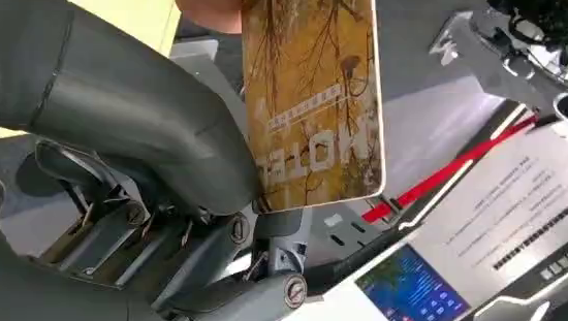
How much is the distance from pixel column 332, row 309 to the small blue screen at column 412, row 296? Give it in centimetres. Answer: ~473.2cm
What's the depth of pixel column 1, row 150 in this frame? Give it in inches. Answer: ~56.6in
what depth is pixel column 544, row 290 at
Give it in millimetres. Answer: ~7066mm
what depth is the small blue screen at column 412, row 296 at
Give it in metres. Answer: ~7.832m
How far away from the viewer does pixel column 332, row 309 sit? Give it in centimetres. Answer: ~365.4cm
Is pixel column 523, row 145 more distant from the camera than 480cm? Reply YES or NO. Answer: YES
